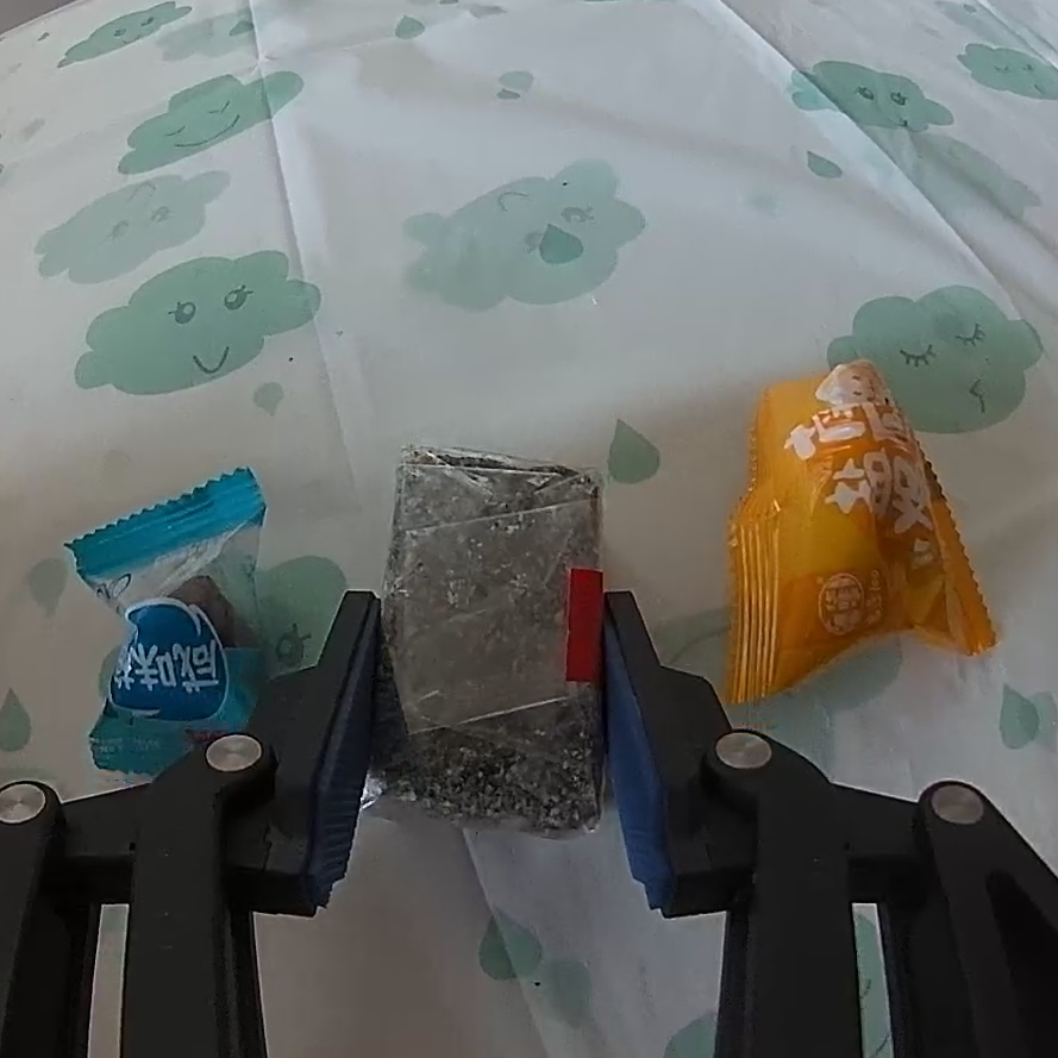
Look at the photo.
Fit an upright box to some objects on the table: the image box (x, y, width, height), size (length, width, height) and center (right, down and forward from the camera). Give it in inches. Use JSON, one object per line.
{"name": "orange snack packet", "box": [722, 361, 274, 342], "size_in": [2.6, 2.0, 1.5], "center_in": [2.4, 0.1, 5.0]}

